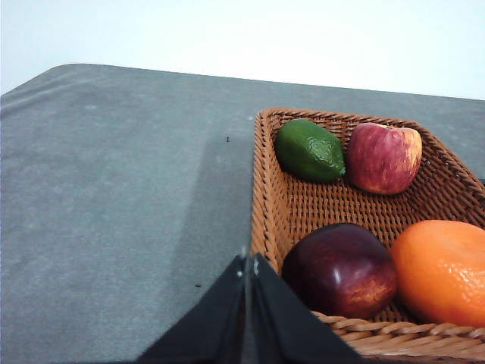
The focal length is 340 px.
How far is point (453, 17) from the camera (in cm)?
63.9
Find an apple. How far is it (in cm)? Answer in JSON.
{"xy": [383, 158], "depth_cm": 32.4}
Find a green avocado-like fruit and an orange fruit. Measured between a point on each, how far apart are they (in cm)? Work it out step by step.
Green avocado-like fruit: pixel (309, 150), depth ≈ 34.6 cm
Orange fruit: pixel (439, 271), depth ≈ 20.5 cm
Gap in the image plane ≈ 10.0 cm
Depth gap = 34.6 − 20.5 = 14.1 cm
Distance = √(gap in the image plane² + depth gap²) = √(10.0² + 14.1²) = 17.3 cm
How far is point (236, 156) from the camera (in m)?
0.428
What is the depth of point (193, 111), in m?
0.541
